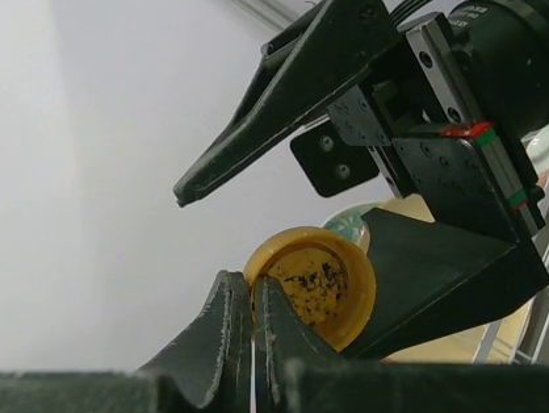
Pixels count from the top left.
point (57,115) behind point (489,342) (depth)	28.2 cm
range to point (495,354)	51.7 cm
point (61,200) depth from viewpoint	68.1 cm
